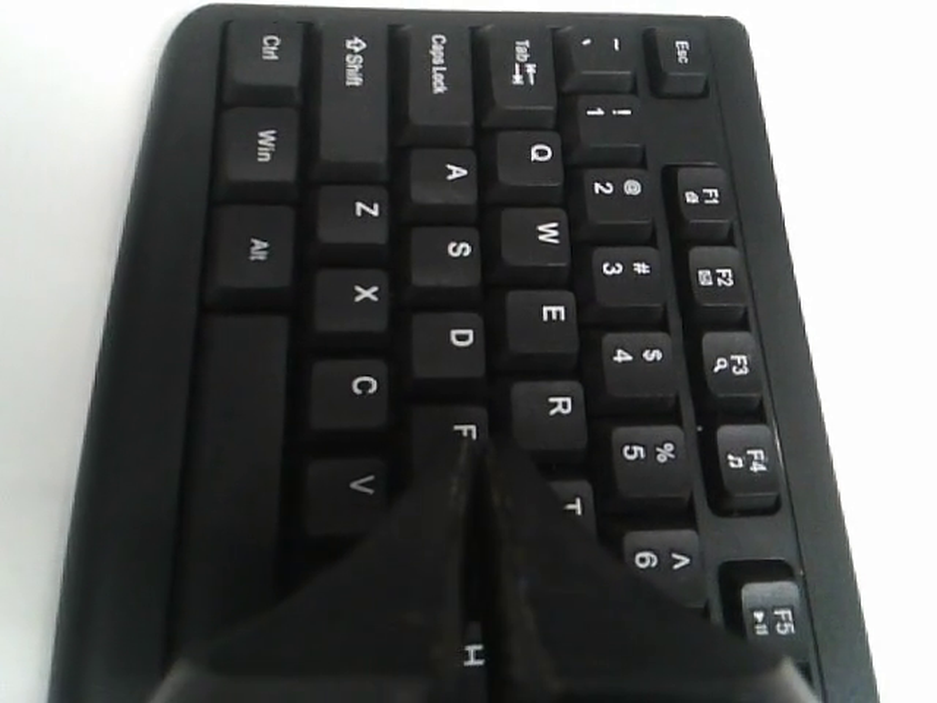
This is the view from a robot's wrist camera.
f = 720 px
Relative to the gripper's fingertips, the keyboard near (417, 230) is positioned one centimetre to the left, four centimetres up and four centimetres forward.
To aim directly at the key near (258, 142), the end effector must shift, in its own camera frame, up.
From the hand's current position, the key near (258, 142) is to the left.
